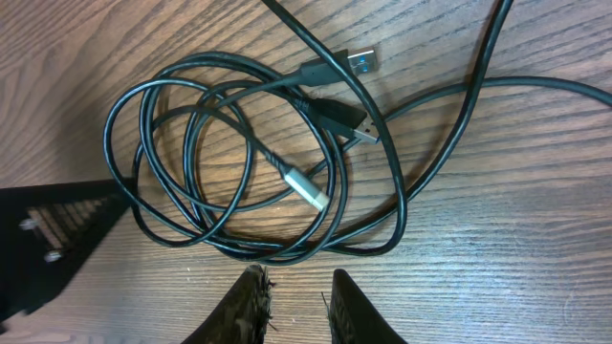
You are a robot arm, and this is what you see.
depth of the surface at <472, 25> - 13.9 centimeters
the surface at <420, 175> depth value - 16.8 centimeters
the surface at <495, 72> depth from viewpoint - 14.1 centimeters
the surface at <585, 236> to the surface at <405, 17> dist - 13.6 centimeters
the surface at <89, 123> depth beyond the surface at <516, 239> - 9.5 centimeters
range to the surface at <585, 236> - 14.8 centimeters
the surface at <405, 17> depth - 14.8 centimeters
